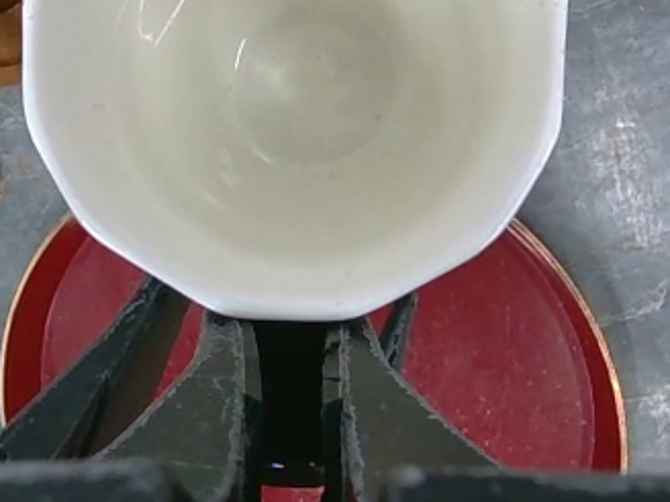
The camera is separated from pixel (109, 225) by 0.116 metres.
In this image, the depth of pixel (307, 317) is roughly 0.117 metres.
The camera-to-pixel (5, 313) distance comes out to 0.419 metres.
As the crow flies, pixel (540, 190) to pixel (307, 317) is 0.259 metres.
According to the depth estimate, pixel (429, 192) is 0.119 metres from the camera.
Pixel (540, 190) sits 0.355 metres from the camera.
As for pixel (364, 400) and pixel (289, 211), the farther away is pixel (289, 211).
